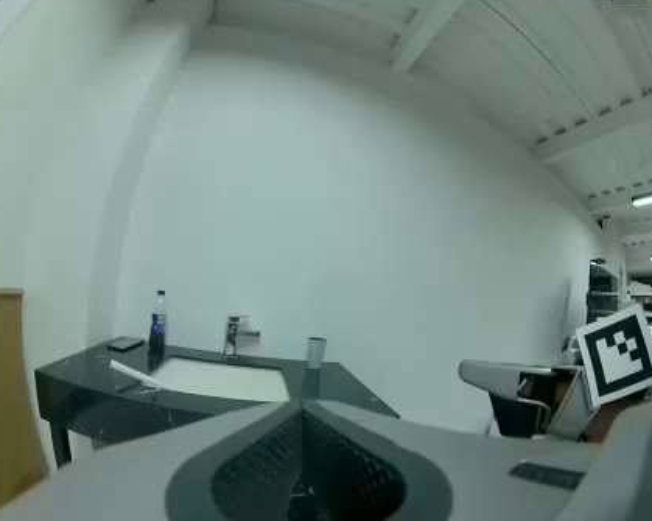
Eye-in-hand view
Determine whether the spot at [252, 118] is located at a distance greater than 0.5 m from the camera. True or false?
True
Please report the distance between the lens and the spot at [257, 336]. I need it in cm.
The camera is 111.0 cm from the spot at [257, 336].
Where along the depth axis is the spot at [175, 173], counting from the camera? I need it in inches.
Around 41.6 in.
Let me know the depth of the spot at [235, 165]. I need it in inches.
Roughly 45.7 in.
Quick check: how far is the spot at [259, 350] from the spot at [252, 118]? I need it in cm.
Approximately 128.4 cm.
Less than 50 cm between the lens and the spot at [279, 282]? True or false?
False
